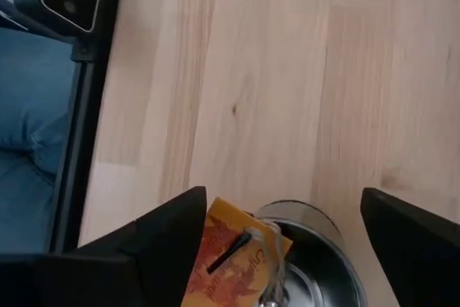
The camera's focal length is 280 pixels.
Query: After turning this image a quarter turn counterclockwise, is the tin can seen at column 322, row 280 above or below the orange paper tag seen at column 231, row 288?
Result: Above
Query: Between saying the tin can seen at column 322, row 280 is on the photo's right and saying it is on the photo's left, which is accurate, the second or the first?
Result: The first
